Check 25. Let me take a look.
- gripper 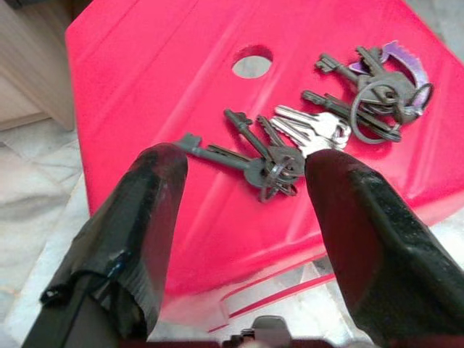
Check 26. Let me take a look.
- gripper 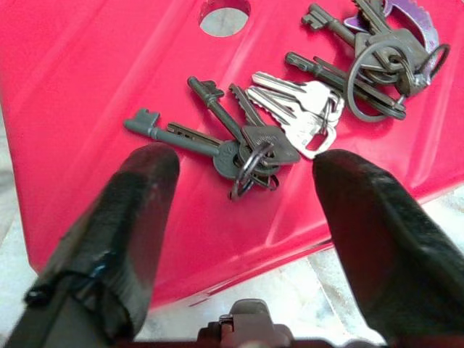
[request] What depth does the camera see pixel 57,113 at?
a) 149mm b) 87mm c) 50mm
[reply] a
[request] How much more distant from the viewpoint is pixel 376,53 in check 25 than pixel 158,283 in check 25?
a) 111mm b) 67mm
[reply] a
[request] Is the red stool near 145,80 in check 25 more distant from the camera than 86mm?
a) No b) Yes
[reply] b
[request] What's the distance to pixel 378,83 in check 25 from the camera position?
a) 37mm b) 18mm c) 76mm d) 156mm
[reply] d
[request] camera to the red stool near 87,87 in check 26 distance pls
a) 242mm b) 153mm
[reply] b
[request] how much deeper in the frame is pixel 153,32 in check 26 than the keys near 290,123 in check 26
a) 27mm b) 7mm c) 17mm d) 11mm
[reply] a
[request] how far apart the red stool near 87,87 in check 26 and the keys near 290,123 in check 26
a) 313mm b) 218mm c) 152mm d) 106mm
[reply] d
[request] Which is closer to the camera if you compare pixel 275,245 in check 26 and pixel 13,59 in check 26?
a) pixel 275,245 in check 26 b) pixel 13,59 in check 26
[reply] a
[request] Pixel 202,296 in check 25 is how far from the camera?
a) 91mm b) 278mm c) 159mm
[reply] c
